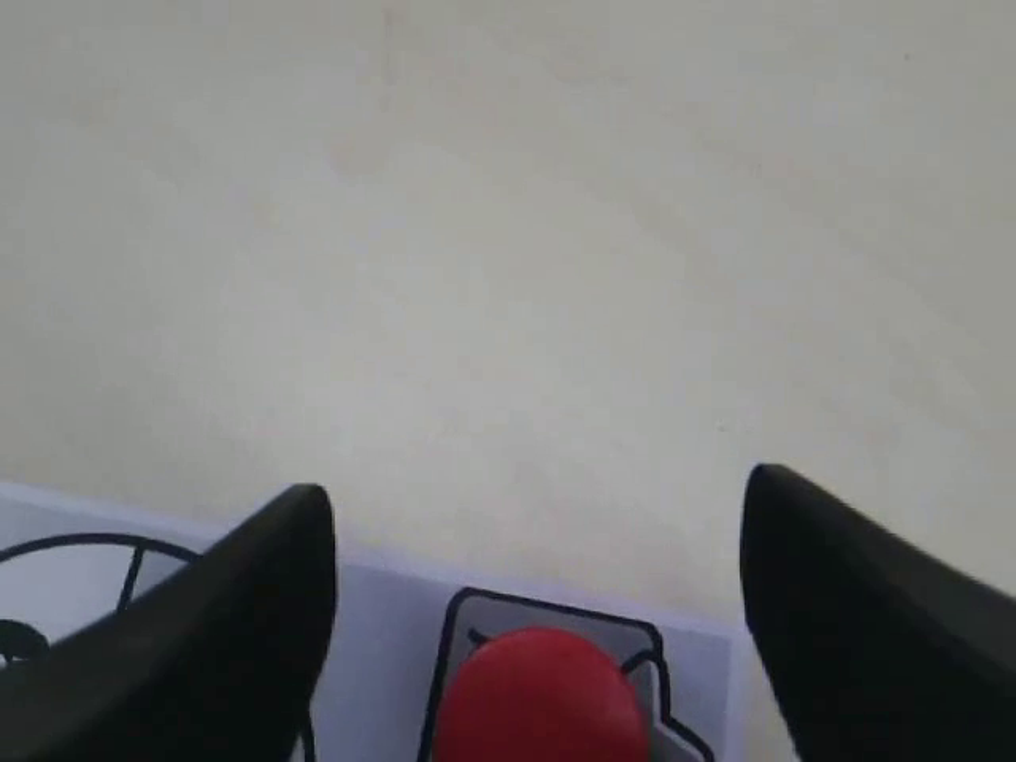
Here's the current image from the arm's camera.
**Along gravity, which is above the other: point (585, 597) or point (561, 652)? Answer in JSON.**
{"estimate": "point (561, 652)"}

